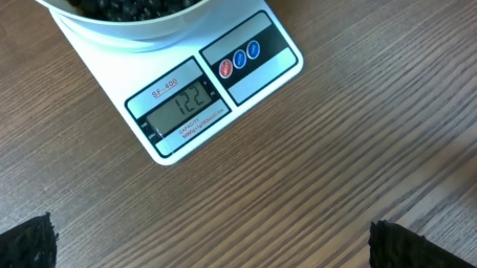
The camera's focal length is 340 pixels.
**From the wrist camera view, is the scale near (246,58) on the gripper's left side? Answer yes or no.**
No

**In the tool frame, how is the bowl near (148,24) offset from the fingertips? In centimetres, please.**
It's 4.1 centimetres to the left, 3.4 centimetres up and 12.8 centimetres forward in the gripper's frame.

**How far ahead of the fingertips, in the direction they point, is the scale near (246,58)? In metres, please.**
About 0.204 metres.

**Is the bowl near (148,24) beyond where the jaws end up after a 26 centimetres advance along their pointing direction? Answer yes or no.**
No

